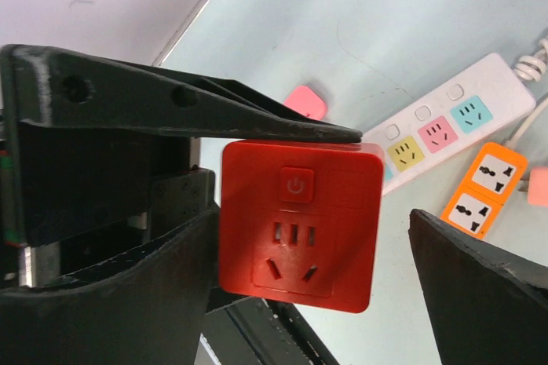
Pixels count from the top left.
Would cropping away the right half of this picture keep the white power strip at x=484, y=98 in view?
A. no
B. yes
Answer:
A
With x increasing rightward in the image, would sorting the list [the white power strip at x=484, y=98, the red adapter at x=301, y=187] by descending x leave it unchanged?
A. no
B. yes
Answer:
B
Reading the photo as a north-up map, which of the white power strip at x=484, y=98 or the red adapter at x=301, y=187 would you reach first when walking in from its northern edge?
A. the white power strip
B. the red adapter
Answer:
A
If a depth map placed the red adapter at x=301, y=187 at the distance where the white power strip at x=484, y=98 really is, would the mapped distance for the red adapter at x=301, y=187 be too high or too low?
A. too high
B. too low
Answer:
A
